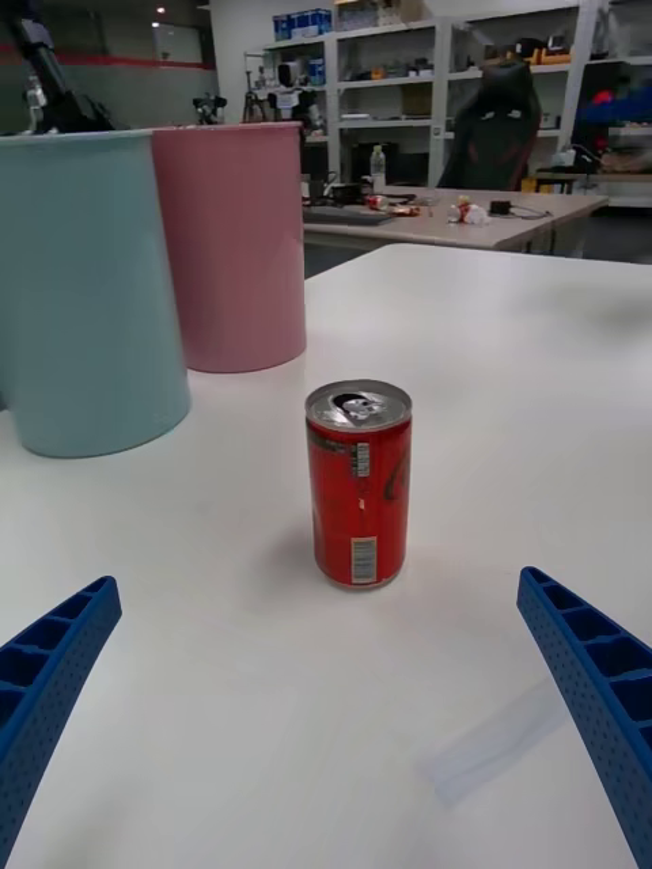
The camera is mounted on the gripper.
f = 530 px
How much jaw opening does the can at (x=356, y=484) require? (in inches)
1.9 in
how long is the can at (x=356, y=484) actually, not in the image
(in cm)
11.1 cm
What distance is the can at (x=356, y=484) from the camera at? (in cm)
25.2 cm
